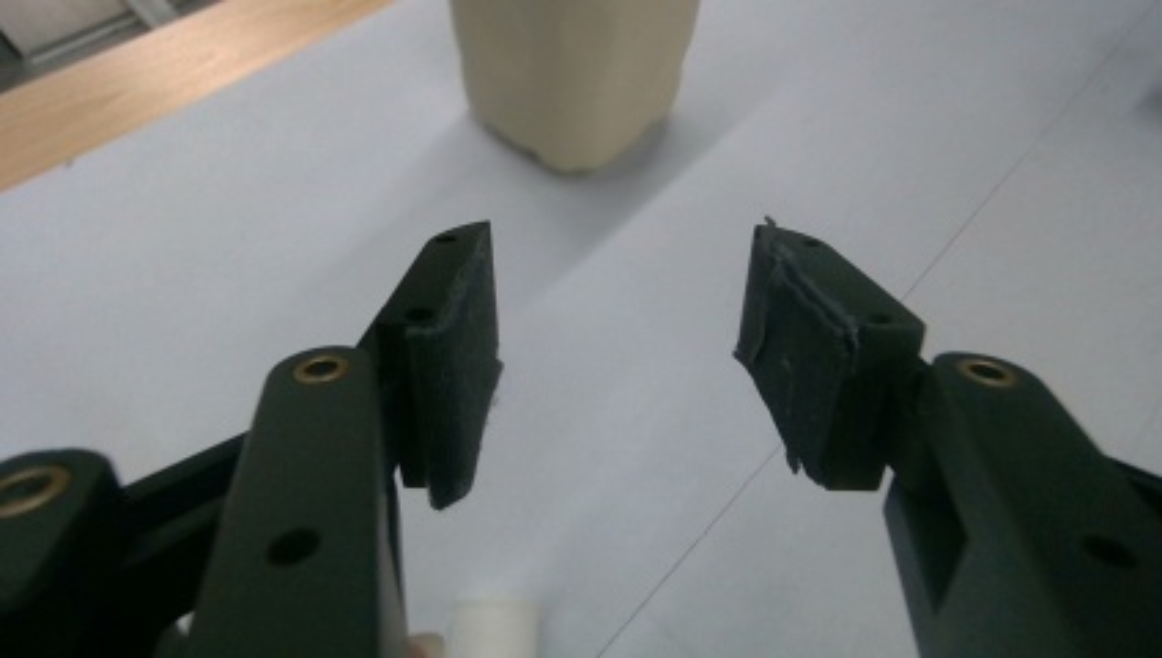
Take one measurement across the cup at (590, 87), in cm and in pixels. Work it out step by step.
Actual size ≈ 9.3 cm
Edge pixels: (467, 87), (678, 87)
Size in the image = 678 - 467 = 211 px
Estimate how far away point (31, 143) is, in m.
0.292
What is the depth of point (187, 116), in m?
0.277
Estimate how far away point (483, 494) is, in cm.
19.6
